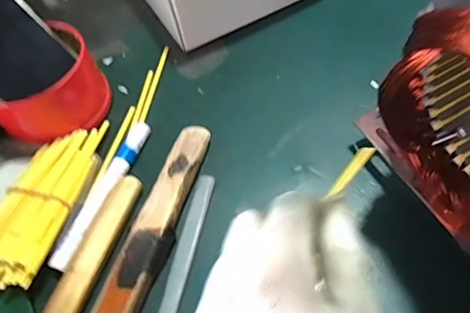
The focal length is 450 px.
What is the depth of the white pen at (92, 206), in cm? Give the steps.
Edges: (147, 123), (53, 268)
True span parallel to the image plane: about 14.6 cm
Span in the image = sqrt((147 - 53)^2 + (268 - 123)^2) = 173 px
Distance from the camera = focal length * true span / span in the image = 450 * 14.6 / 173 = 38.0 cm
